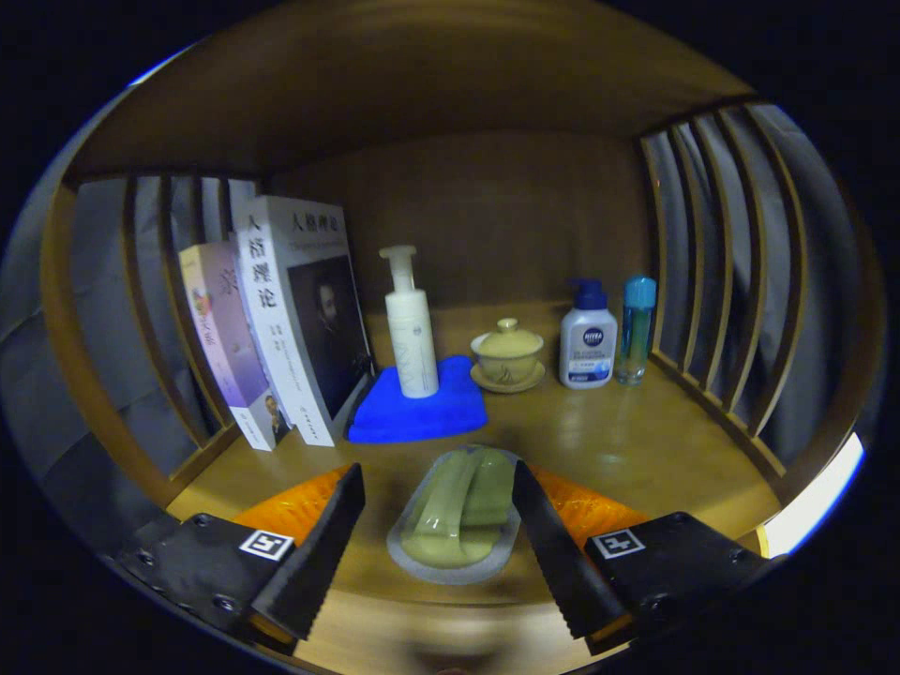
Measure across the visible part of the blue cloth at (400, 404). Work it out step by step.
True span ≈ 13.3 cm
Endpoints: (355, 413), (480, 390)
Apparent span = √((480 - 355)² + (413 - 390)²) = 127 px
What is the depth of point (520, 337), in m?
0.337
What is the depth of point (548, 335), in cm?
39.7
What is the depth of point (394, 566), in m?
0.149
